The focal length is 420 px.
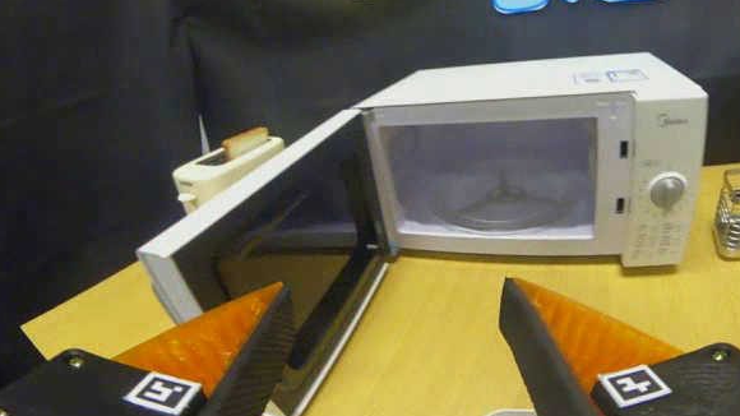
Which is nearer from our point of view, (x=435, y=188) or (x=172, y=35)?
(x=435, y=188)

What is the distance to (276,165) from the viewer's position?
1.146ft

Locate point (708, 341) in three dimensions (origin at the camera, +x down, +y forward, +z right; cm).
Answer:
(18.0, 29.4, 32.4)

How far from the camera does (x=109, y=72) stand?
2.734 feet

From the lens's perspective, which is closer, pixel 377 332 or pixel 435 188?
pixel 377 332

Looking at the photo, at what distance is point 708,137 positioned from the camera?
573mm

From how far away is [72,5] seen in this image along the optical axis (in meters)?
0.688

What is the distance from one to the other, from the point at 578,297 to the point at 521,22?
0.597m

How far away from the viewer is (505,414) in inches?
10.87

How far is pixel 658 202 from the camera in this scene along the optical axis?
0.357 meters

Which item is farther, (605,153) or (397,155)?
(397,155)

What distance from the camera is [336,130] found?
1.397ft

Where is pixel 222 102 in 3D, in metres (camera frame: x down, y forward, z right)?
(-0.310, 1.050, -0.405)

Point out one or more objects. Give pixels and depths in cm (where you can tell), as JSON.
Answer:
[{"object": "white microwave", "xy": [537, 160]}, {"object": "wooden table", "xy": [435, 364], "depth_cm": 39.8}]

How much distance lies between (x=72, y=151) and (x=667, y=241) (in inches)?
44.48

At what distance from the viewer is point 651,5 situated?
0.539m

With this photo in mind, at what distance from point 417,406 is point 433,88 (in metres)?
0.430

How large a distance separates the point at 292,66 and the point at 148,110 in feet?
1.348
